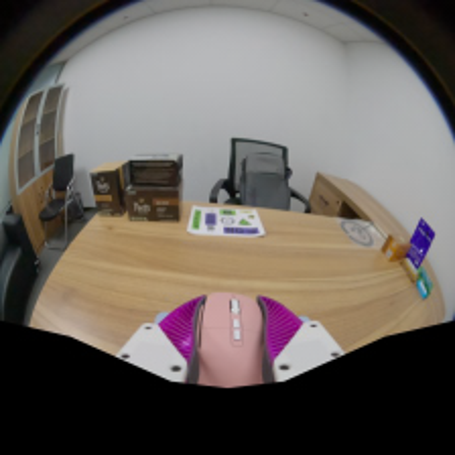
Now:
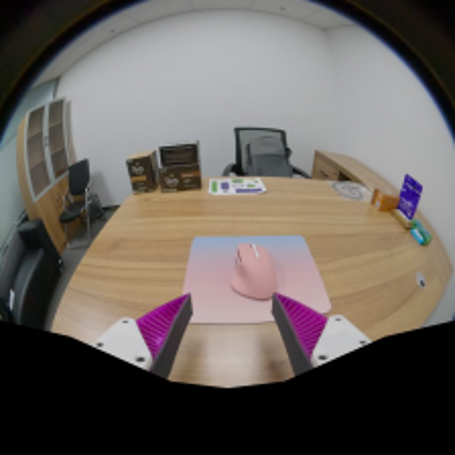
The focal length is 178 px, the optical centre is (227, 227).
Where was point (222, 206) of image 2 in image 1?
[203, 256]
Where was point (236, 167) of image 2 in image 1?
[228, 184]
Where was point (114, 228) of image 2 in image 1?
[68, 267]
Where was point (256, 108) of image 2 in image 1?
[258, 119]
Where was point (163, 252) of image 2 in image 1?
[118, 328]
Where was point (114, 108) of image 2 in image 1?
[107, 102]
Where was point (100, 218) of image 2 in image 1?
[80, 219]
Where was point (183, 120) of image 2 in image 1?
[177, 123]
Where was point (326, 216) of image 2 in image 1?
[337, 278]
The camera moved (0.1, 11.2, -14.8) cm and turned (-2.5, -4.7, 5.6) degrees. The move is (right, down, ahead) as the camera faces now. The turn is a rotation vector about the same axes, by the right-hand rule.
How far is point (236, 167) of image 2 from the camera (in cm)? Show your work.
In image 1: (228, 184)
Lens distortion: small
With the camera's turn undone = (228, 184) rotated by (2.5, 4.7, -5.6) degrees = (238, 175)
Shift in y = 175 − 167 = 8 px, too small to triangulate
Estimated depth ≈ 137.5 cm
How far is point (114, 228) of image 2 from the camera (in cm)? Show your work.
In image 1: (68, 267)
Lens distortion: too large to triangulate
Estimated depth ≈ 44.9 cm
